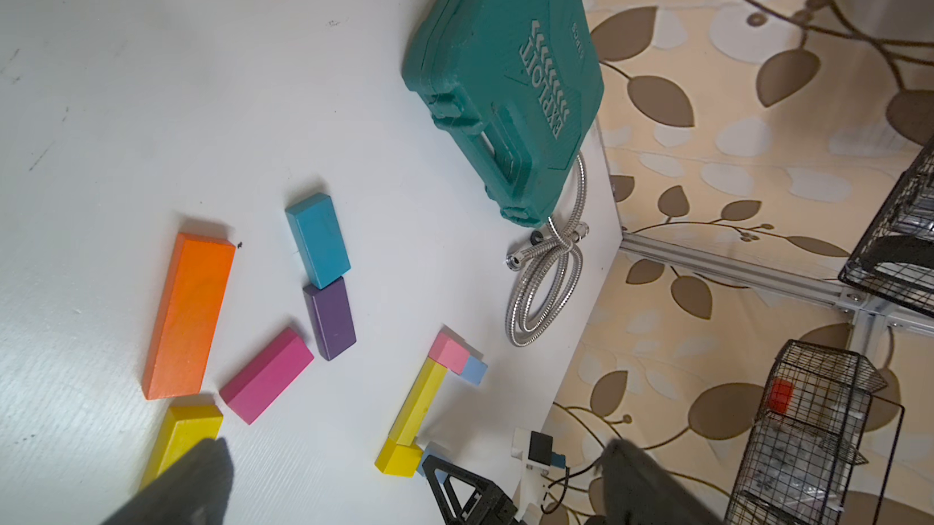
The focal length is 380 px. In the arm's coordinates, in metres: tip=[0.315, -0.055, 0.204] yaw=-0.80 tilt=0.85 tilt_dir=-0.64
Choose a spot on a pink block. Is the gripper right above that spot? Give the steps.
Pink block: at (260, 382)
Where the gripper would land: (170, 261)
Error right in the image: about 0.035 m
Error up in the image: about -0.096 m
Image right, in the arm's axes = (cos(yaw), sin(yaw)) = (cos(-0.80), sin(-0.80)) = (0.697, -0.717)
Image up, in the arm's axes = (-sin(yaw), cos(yaw)) = (0.717, 0.697)
Move = error right * image right + error up * image up = 0.035 * (0.697, -0.717) + (-0.096) * (0.717, 0.697) = (-0.044, -0.092) m
Goal = tip + move = (0.315, -0.055) + (-0.044, -0.092) = (0.271, -0.147) m
Distance to move = sqrt((-0.044)^2 + (-0.092)^2) = 0.102 m
Lined up (within 0.02 m)? 0.102 >= 0.02, so no
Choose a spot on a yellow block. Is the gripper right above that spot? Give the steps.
Yellow block: at (419, 399)
Where the gripper would land: (170, 261)
Error right in the image: about 0.195 m
Error up in the image: about -0.209 m
Image right, in the arm's axes = (cos(yaw), sin(yaw)) = (cos(-0.80), sin(-0.80)) = (0.697, -0.717)
Image up, in the arm's axes = (-sin(yaw), cos(yaw)) = (0.717, 0.697)
Move = error right * image right + error up * image up = 0.195 * (0.697, -0.717) + (-0.209) * (0.717, 0.697) = (-0.014, -0.285) m
Goal = tip + move = (0.315, -0.055) + (-0.014, -0.285) = (0.301, -0.340) m
Distance to move = sqrt((-0.014)^2 + (-0.285)^2) = 0.285 m
Lined up (within 0.02 m)? 0.285 >= 0.02, so no
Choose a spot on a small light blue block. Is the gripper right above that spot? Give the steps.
Small light blue block: at (313, 219)
Where the gripper would land: (170, 261)
Error right in the image: about 0.086 m
Error up in the image: about 0.004 m
Image right, in the arm's axes = (cos(yaw), sin(yaw)) = (cos(-0.80), sin(-0.80)) = (0.697, -0.717)
Image up, in the arm's axes = (-sin(yaw), cos(yaw)) = (0.717, 0.697)
Move = error right * image right + error up * image up = 0.086 * (0.697, -0.717) + 0.004 * (0.717, 0.697) = (0.063, -0.059) m
Goal = tip + move = (0.315, -0.055) + (0.063, -0.059) = (0.378, -0.114) m
Distance to move = sqrt(0.063^2 + (-0.059)^2) = 0.086 m
Lined up (within 0.02 m)? 0.086 >= 0.02, so no
